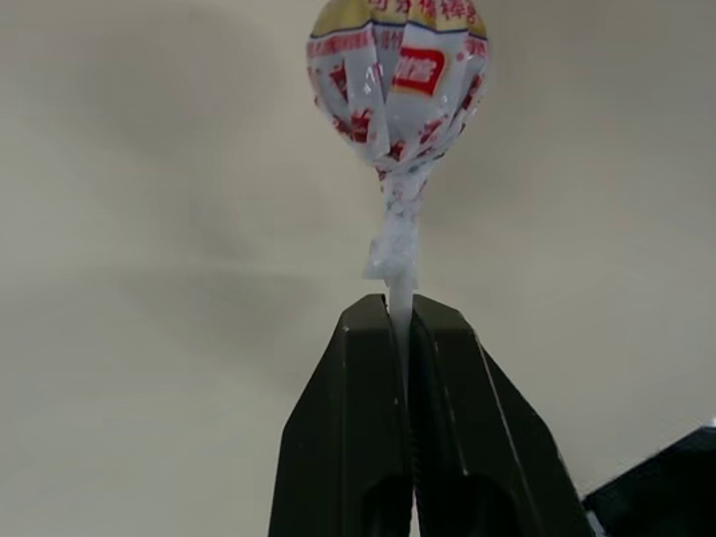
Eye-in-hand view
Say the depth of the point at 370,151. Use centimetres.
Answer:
8.6 centimetres
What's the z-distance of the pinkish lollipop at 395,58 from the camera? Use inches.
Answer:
3.2 inches
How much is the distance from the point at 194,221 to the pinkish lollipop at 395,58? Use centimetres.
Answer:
6.1 centimetres
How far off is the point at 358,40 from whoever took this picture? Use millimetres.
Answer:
81 millimetres
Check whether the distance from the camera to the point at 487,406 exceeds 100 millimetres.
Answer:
No
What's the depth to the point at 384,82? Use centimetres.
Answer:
8.3 centimetres
